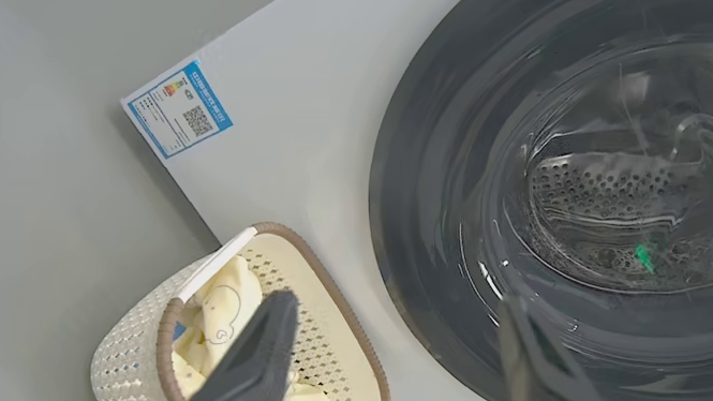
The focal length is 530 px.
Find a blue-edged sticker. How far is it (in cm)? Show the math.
Location: (180, 117)
Edge pixels: (160, 80), (195, 143)
Apparent size = sqrt((195 - 160)^2 + (143 - 80)^2) = 72 px
Real size: about 6.6 cm
Distance from the camera = focal length * real size / apparent size = 530 * 6.6 / 72 = 48.6 cm
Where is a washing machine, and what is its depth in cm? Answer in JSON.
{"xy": [667, 95], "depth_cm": 41.1}
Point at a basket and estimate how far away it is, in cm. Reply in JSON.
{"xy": [333, 364], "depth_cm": 61.3}
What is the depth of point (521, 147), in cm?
45.4
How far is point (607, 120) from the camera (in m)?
0.437
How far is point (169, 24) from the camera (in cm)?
65.1
